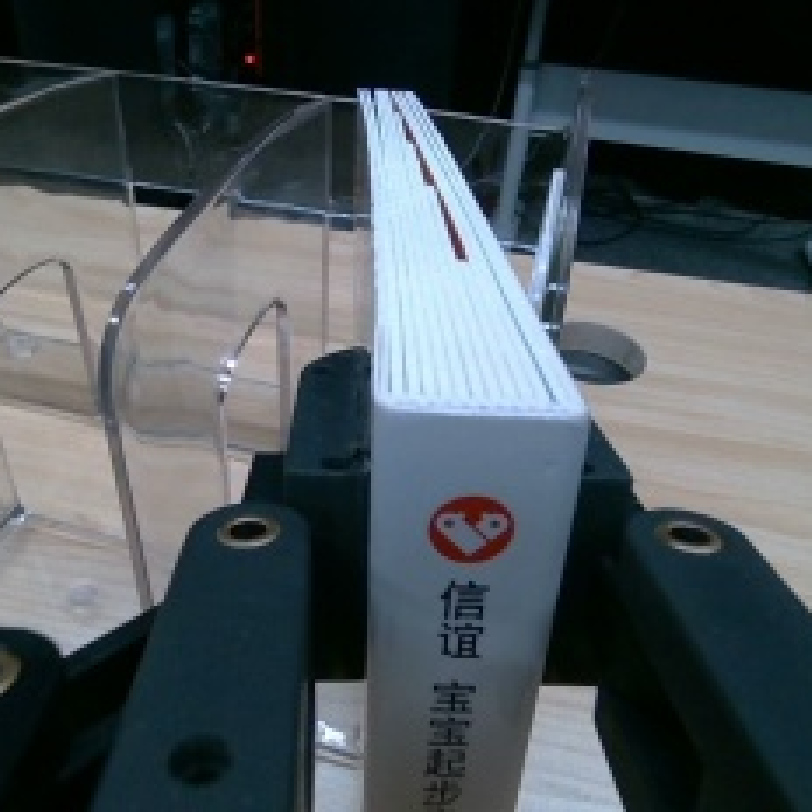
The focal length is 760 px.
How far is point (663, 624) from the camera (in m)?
0.064
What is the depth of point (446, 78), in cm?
150.0
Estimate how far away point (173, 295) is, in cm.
16.2
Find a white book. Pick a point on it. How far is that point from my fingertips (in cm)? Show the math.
Where the fingertips would meet: pixel (423, 436), depth ~ 11.2 cm
White book: pixel (481, 435), depth ~ 6.7 cm
Ahead = object depth - fingertip depth = 6.7 - 11.2 = -4.5 cm
Right of the fingertips ~ 0.2 cm
Down from the fingertips ~ -0.3 cm
Straight-line distance = sqrt(ahead**2 + right**2 + down**2) = sqrt((-4.5)**2 + 0.2**2 + (-0.3)**2) = 4.5 cm
